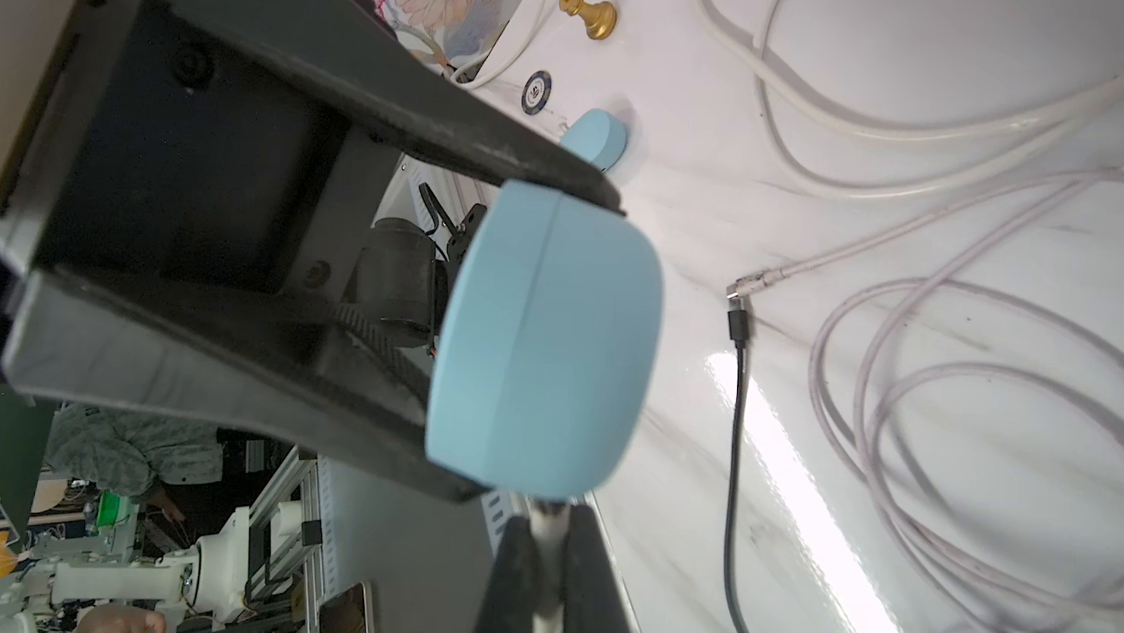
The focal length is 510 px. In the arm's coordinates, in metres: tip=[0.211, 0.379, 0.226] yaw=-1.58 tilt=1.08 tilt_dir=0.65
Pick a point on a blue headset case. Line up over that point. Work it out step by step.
Blue headset case: pixel (548, 338)
Going straight down, the gripper lands at: (869, 490)
Gap right in the image: about 0.035 m (measured parallel to the ground, though from here the point appears left of the landing spot)
Gap up in the image: about 0.029 m
Image right, in the arm's axes = (cos(yaw), sin(yaw)) = (cos(-1.58), sin(-1.58)) = (-0.009, -1.000)
Image up, in the arm's axes = (-sin(yaw), cos(yaw)) = (1.000, -0.009)
Move = gap right * image right + gap up * image up = 0.035 * (-0.009, -1.000) + 0.029 * (1.000, -0.009) = (0.029, -0.035) m
Goal = tip + move = (0.211, 0.379) + (0.029, -0.035) = (0.240, 0.344) m
Distance to move = sqrt(0.029^2 + (-0.035)^2) = 0.045 m
Lined up before moving (within 0.02 m)? 0.045 >= 0.02, so no
